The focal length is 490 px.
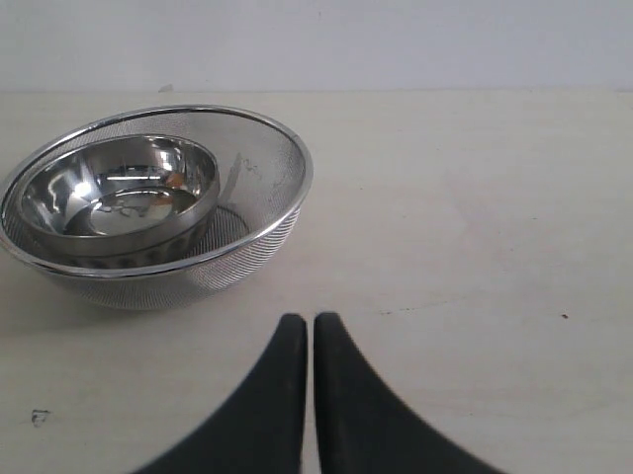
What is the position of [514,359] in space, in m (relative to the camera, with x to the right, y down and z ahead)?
(0.126, 0.093, 0.312)

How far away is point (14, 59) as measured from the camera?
2.138ft

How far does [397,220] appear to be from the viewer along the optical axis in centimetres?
43.0

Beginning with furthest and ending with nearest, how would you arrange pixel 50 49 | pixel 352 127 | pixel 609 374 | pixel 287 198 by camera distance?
1. pixel 50 49
2. pixel 352 127
3. pixel 287 198
4. pixel 609 374

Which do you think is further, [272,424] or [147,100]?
[147,100]

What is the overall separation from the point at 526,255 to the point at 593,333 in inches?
3.15

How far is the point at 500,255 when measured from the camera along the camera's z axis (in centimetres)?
39.1

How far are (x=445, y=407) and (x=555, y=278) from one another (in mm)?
147

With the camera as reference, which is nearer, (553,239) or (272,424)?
(272,424)

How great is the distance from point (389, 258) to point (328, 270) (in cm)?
5.0

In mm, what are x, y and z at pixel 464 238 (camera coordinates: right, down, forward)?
(124, 20, 408)

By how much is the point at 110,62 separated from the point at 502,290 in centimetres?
56.2

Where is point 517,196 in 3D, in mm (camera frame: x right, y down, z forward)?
(187, -17, 456)

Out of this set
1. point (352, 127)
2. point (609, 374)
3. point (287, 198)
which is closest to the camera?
point (609, 374)

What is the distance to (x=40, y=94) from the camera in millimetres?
670

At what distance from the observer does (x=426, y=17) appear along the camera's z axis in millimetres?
595

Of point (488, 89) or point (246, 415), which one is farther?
point (488, 89)

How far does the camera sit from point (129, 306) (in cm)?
30.0

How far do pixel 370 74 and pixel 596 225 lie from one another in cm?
34.1

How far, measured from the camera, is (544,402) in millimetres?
288

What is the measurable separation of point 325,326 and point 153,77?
627 mm

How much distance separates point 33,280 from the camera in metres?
0.378

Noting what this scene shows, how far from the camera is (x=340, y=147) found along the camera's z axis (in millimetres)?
537
